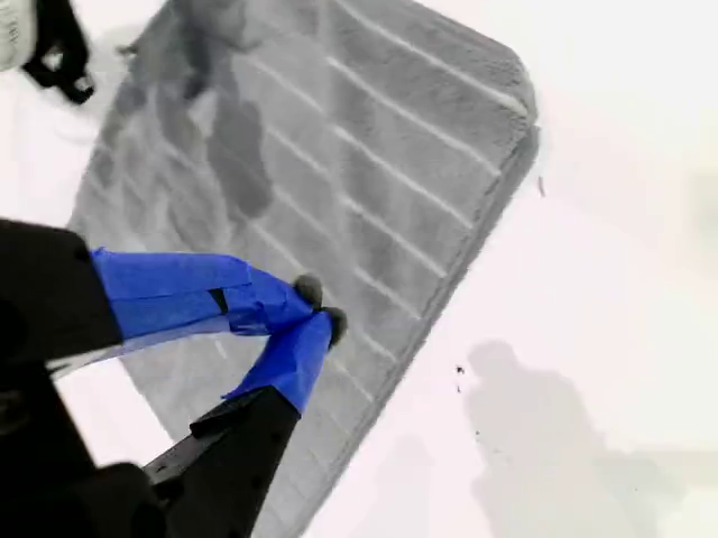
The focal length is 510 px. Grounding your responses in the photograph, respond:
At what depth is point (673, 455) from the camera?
0.19 metres

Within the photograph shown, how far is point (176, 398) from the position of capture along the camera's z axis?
358 millimetres

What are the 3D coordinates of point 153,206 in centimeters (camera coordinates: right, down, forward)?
(-15.4, -4.5, 37.3)

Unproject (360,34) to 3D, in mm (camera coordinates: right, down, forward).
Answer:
(-1, -115, 251)

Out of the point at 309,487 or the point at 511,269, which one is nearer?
the point at 511,269

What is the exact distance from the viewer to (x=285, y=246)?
0.30 meters

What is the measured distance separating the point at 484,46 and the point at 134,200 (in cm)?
28.8

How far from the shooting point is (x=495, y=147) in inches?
8.50

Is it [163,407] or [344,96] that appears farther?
[163,407]

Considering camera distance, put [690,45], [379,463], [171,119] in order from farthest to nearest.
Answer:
[171,119] → [379,463] → [690,45]

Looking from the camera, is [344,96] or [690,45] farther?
[344,96]

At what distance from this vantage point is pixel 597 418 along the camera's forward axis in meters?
0.20

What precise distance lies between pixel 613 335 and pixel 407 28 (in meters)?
0.16

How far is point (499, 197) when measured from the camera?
21.8 centimetres

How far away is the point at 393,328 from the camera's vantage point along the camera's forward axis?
25.3cm

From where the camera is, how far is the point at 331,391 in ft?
0.91

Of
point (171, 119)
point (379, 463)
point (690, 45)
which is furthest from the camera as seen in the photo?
point (171, 119)

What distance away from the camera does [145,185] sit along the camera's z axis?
0.38m

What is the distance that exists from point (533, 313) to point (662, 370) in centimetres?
5.0

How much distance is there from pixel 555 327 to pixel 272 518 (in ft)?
0.69

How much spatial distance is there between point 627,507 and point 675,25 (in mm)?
179

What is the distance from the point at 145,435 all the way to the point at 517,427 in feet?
0.95

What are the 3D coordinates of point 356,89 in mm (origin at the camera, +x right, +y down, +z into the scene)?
(-4, -91, 257)
